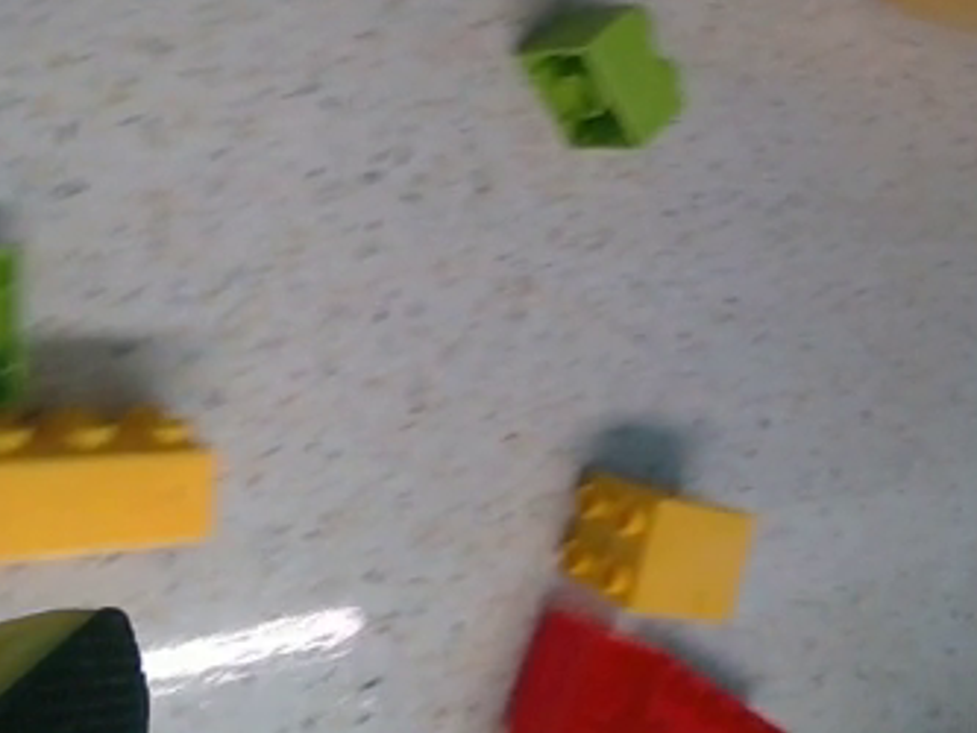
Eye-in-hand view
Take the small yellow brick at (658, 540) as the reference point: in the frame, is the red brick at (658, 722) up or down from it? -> Down.
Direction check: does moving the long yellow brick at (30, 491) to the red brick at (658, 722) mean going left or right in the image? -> Right.
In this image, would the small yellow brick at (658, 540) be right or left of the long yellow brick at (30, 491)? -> Right.
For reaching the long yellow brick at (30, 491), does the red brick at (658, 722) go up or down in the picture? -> Up.
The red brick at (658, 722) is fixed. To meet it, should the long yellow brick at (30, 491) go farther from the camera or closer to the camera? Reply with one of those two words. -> Farther.
